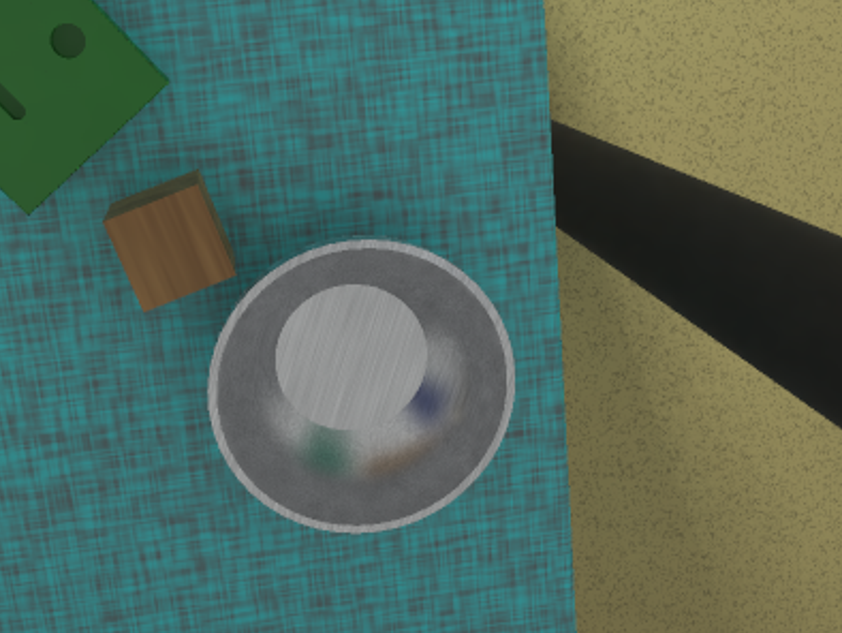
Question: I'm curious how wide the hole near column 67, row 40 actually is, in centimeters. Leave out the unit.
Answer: 1

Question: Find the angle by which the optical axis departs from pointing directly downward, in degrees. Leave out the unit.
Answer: 19

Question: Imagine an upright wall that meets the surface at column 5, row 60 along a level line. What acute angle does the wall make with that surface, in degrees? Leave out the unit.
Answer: 90

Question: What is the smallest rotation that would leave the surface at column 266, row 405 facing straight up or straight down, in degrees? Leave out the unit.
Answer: 39

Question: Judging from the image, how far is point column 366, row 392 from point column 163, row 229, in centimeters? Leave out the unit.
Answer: 11

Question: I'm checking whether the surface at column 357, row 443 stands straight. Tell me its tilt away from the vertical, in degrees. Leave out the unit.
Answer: 55

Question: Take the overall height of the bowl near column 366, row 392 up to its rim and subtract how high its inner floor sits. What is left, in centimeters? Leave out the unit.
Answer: 4

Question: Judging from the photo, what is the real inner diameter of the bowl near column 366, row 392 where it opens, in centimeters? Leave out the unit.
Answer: 10

